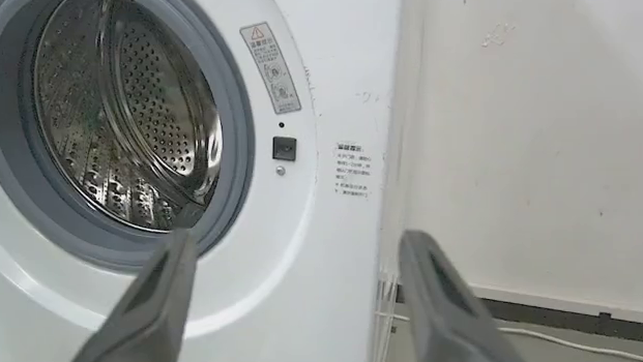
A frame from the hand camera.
**What's the camera depth reading for point [89, 225]?**
about 61.7 centimeters

**Camera distance of the machine at pixel [328, 2]?**
about 40.8 centimeters

**Depth reading at point [598, 171]?**
about 91.9 centimeters

**What's the depth to point [192, 173]?**
about 92.6 centimeters

**From the camera's point of view, is point [632, 167] or point [30, 21] farther away?**
point [632, 167]

**Tell me whether point [623, 264] is closer to the camera than point [375, 272].**
no

**Quick check: how far is point [192, 173] from the machine at pixel [328, 2]?**
about 58.5 centimeters

